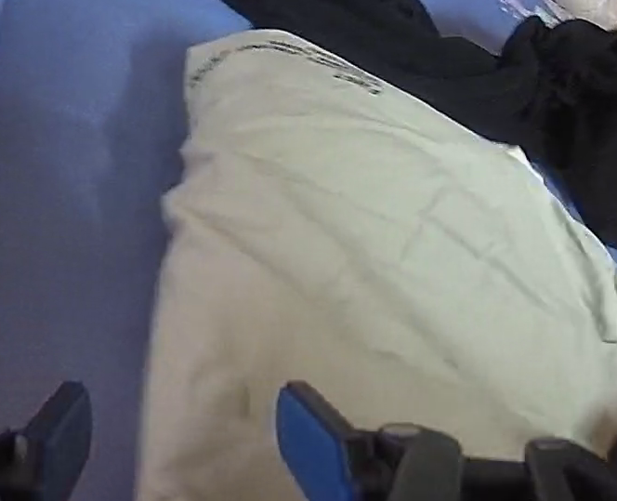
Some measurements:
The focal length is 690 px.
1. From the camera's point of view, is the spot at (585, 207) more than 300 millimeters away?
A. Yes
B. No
A. Yes
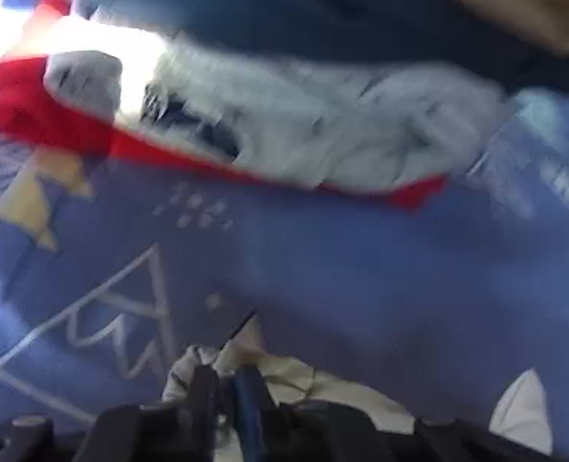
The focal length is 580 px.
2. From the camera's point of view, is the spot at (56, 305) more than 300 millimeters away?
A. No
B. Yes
A. No
